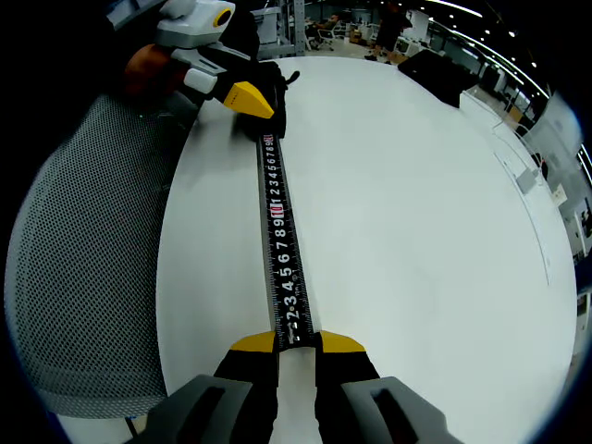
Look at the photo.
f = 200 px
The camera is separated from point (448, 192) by 0.175 m.
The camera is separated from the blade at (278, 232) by 0.140 m.
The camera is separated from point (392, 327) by 0.125 m.
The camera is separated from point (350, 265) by 0.147 m.
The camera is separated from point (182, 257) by 0.152 m.
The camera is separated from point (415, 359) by 0.113 m.
